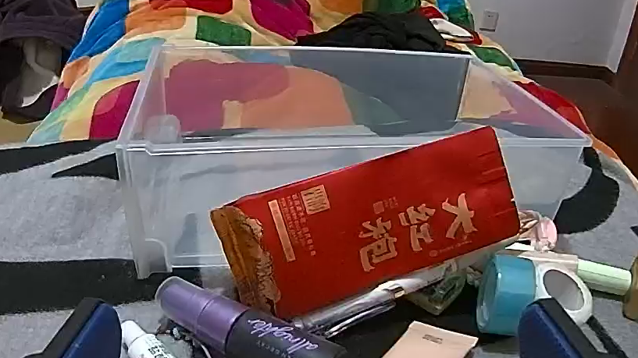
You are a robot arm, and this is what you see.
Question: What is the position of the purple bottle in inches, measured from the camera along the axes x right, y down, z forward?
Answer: (-0.9, 2.6, 7.0)

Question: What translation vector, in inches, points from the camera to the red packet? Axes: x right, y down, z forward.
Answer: (0.8, 1.1, 8.3)

